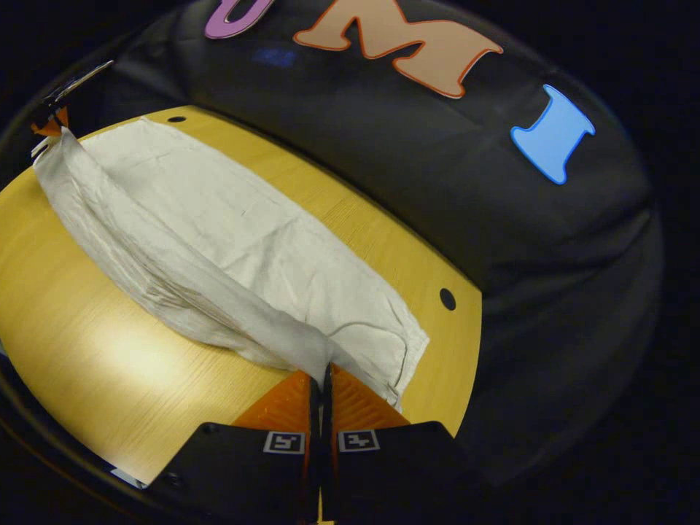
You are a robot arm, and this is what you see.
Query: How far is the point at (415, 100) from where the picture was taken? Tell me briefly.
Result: The range from the camera to the point at (415, 100) is 33.9 centimeters.
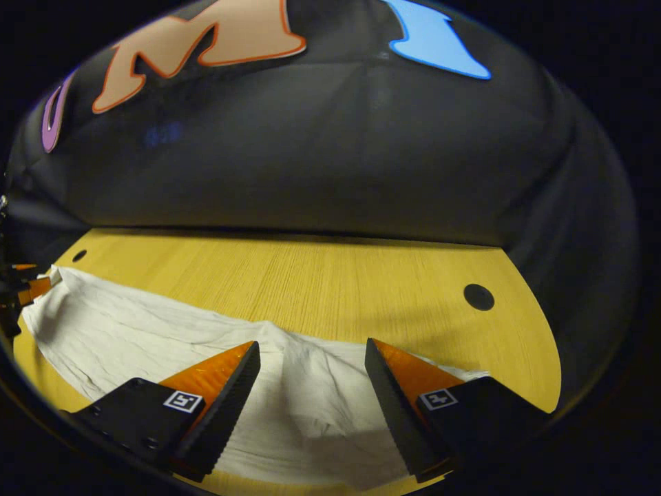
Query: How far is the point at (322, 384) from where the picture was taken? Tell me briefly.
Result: The range from the camera to the point at (322, 384) is 15.3 centimeters.
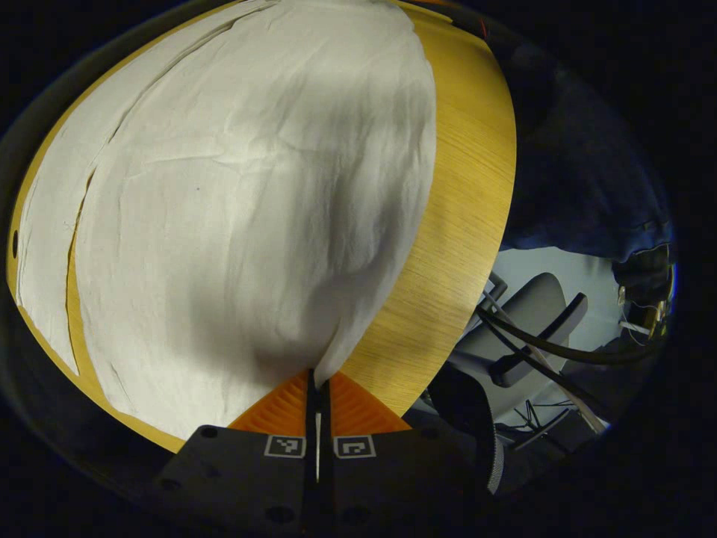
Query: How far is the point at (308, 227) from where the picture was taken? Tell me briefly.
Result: The range from the camera to the point at (308, 227) is 12.0 centimeters.
